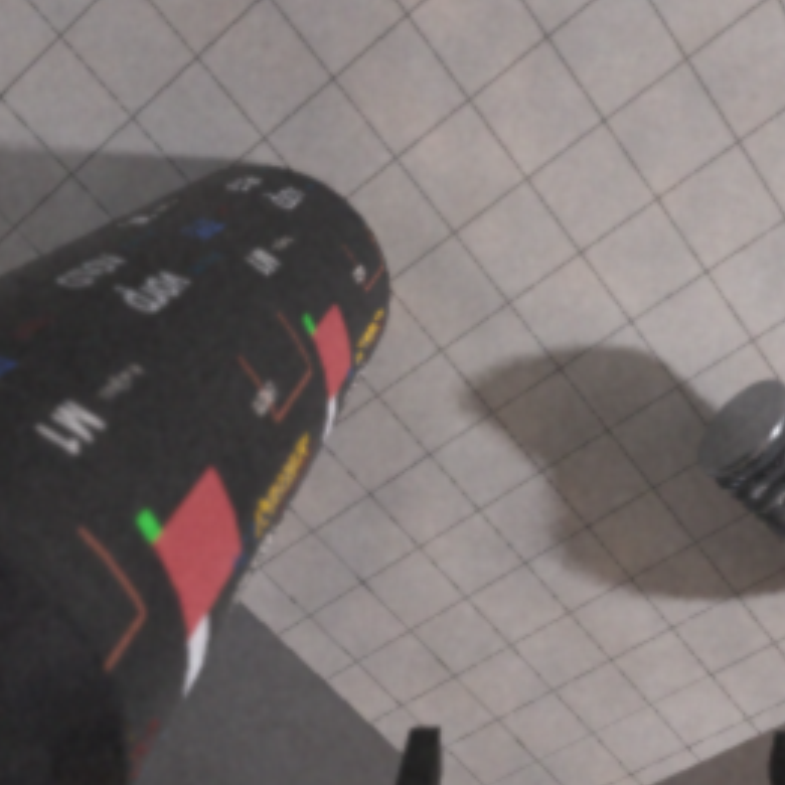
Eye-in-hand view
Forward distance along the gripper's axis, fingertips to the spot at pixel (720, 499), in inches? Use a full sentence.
The along-axis distance from the fingertips to the spot at pixel (720, 499) works out to 4.1 in.
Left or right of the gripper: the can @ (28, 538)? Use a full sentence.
The side of the gripper that the can @ (28, 538) is on is the left.
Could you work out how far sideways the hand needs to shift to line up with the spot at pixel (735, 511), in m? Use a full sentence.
Measured left/right from the fingertips, the spot at pixel (735, 511) sits 0.042 m to the right.
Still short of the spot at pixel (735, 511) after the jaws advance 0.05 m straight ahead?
Yes.
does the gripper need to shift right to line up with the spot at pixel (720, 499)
Yes.
